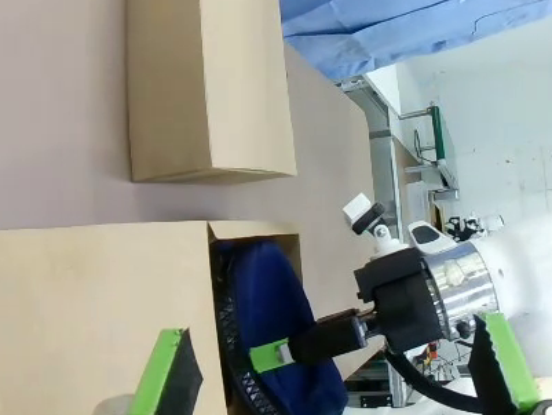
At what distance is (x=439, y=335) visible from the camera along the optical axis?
42.4cm

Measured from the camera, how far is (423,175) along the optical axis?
2243 millimetres

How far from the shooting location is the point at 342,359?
0.871 m

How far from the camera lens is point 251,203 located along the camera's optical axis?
0.625m

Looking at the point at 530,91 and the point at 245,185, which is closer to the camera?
the point at 245,185

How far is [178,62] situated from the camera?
40.2 cm

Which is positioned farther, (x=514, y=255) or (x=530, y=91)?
(x=530, y=91)

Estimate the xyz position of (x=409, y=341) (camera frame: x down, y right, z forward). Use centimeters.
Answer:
(12.1, 11.9, 42.8)

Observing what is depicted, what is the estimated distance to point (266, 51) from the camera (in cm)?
49.9

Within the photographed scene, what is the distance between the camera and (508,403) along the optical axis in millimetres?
95

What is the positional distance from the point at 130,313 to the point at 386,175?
189.2cm

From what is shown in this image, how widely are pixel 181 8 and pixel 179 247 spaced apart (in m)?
0.202

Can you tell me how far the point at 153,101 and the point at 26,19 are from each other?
0.131m

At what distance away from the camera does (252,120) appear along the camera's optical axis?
45.6 cm

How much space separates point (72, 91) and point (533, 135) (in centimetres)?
331.3

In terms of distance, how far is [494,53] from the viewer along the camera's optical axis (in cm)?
296.7

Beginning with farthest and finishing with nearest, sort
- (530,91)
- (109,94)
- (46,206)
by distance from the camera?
(530,91) > (109,94) > (46,206)

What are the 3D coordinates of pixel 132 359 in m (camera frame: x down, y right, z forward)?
(0.098, -0.095, 0.308)

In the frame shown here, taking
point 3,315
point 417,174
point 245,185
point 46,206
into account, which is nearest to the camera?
point 3,315

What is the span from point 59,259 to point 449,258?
0.325m

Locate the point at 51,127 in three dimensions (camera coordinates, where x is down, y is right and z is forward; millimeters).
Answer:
(-59, -170, 348)

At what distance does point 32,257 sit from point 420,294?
313 millimetres

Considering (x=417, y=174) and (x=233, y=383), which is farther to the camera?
(x=417, y=174)
